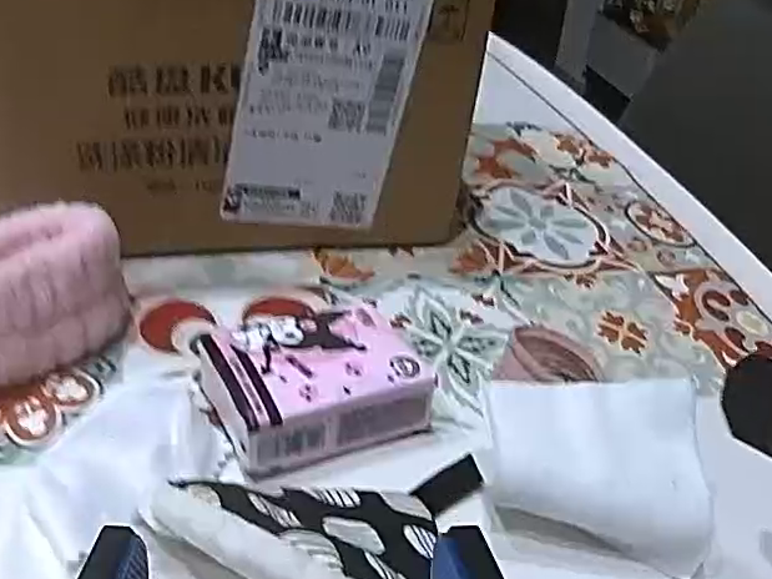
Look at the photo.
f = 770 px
(1) If you wanted to hide one of these under the other, which would go underneath, the pink printed tissue pack or the brown cardboard box near (94, 23)?
Solution: The pink printed tissue pack
(2) If you moved each item into the custom-cut foam slot meant for the other, which would refuse to go in, the pink printed tissue pack or the brown cardboard box near (94, 23)?
Solution: The brown cardboard box
(3) Measuring sideways from the brown cardboard box near (94, 23), which edge of the frame, left or right, could a ruler reach only in the longest distance?
Solution: Right
